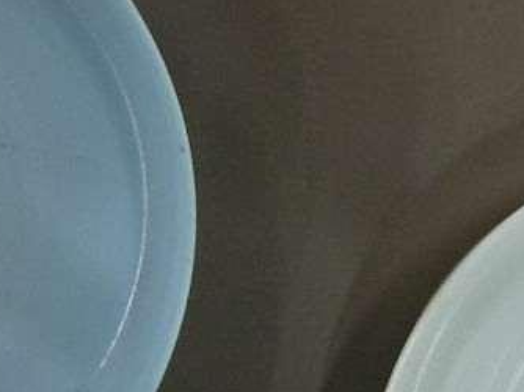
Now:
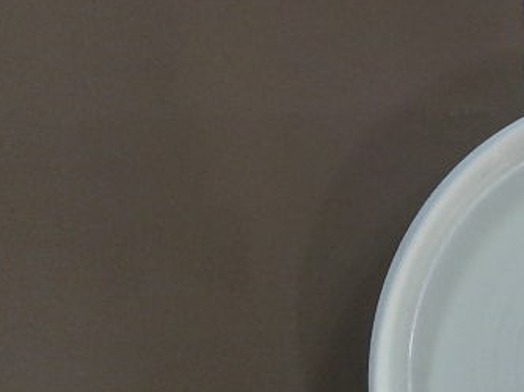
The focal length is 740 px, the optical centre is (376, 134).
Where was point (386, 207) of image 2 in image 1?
out of view
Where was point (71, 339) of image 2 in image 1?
out of view
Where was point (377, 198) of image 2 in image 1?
out of view
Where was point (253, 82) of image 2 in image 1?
out of view
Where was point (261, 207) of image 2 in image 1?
out of view
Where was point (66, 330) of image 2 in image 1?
out of view
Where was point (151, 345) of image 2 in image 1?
out of view
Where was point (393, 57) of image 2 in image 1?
out of view
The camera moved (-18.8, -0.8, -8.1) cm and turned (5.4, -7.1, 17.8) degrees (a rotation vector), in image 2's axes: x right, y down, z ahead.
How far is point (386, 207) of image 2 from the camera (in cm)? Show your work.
In image 1: out of view, so can't triangulate
Depth by eye: about 25.6 cm
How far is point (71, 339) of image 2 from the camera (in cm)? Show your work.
In image 1: out of view, so can't triangulate
Depth by eye: about 24.6 cm
